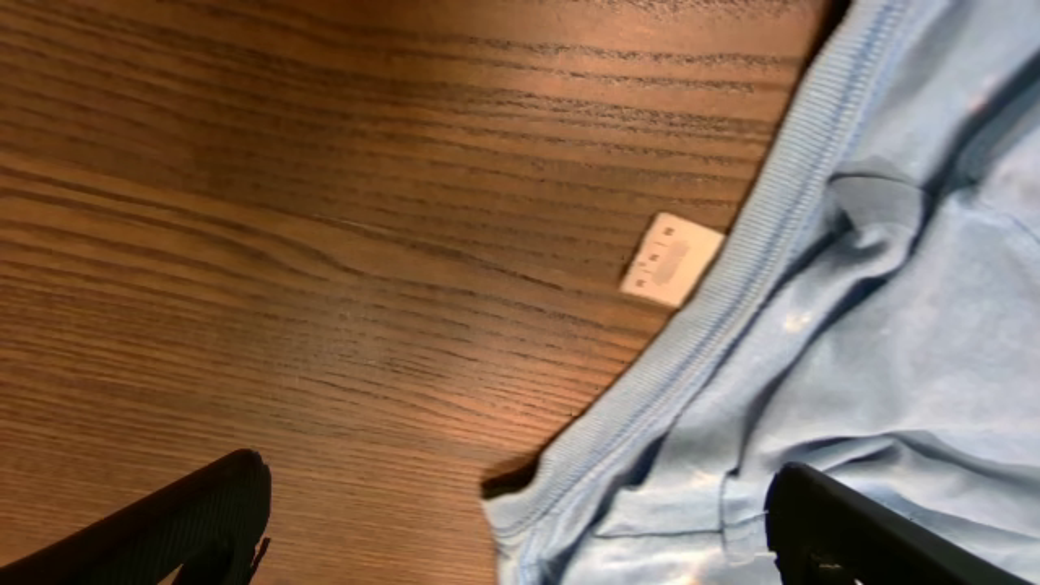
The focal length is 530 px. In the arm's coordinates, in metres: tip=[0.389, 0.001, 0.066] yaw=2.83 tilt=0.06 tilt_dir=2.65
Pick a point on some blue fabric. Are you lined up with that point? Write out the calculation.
Blue fabric: pixel (842, 359)
Going straight down, the gripper lands at: (504, 295)
Error right in the image ≈ 0.111 m
Error up in the image ≈ -0.023 m
Image right, in the arm's axes = (cos(yaw), sin(yaw)) = (cos(2.83), sin(2.83)) = (-0.952, 0.307)
Image up, in the arm's axes = (-sin(yaw), cos(yaw)) = (-0.307, -0.952)
Move = error right × image right + error up × image up = 0.111 × (-0.952, 0.307) + (-0.023) × (-0.307, -0.952) = (-0.099, 0.056) m
Goal = tip + move = (0.389, 0.001) + (-0.099, 0.056) = (0.290, 0.057) m
Length of the move = √((-0.099)² + 0.056²) = 0.114 m
Lined up (within 0.02 m)? 0.114 ≥ 0.02, so no
